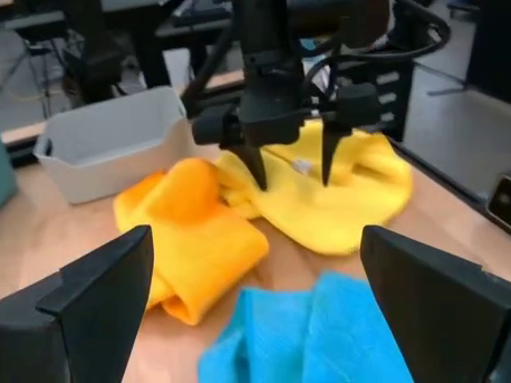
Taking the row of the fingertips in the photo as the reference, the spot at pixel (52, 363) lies below it.
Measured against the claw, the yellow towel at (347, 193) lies right.
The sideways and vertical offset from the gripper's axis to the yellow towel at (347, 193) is 5 in to the right and 4 in down.
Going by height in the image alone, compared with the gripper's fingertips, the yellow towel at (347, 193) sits higher.
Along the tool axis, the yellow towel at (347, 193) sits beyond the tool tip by 11 in.
